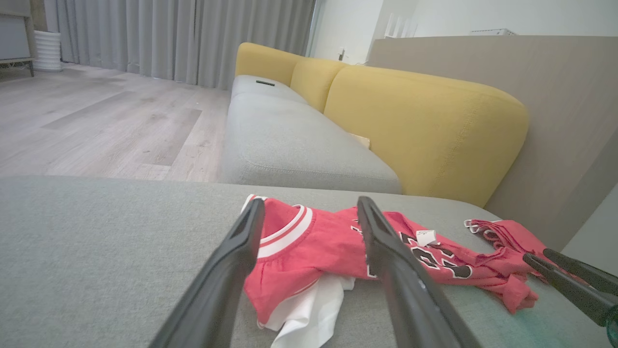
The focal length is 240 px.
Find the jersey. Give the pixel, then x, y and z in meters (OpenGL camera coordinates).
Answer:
(333, 241), at (0.025, -0.058, -0.242)

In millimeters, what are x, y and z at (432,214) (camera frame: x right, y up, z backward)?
(260, -64, -495)

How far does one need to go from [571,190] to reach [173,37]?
3.890m

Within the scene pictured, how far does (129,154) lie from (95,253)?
46.03 inches

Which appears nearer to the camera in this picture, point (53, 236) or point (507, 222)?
point (53, 236)

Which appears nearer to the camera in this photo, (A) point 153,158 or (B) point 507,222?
(B) point 507,222

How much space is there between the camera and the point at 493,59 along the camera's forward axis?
35.38 inches

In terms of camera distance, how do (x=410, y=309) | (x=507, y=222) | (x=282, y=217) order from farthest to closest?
(x=507, y=222) > (x=282, y=217) > (x=410, y=309)

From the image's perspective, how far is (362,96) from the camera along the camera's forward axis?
1197mm

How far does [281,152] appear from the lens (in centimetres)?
68.0

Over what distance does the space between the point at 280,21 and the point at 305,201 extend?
3.579 m

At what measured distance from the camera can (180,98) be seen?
2399mm

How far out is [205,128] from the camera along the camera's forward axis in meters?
1.763

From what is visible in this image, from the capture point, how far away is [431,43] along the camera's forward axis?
3.960 ft

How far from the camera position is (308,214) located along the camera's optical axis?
0.264m

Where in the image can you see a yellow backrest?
(425, 125)

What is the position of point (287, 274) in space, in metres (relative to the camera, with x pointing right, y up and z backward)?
(-0.019, -0.078, -0.205)

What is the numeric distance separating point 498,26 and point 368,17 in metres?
0.975

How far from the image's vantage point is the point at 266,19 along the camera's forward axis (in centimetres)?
311.3
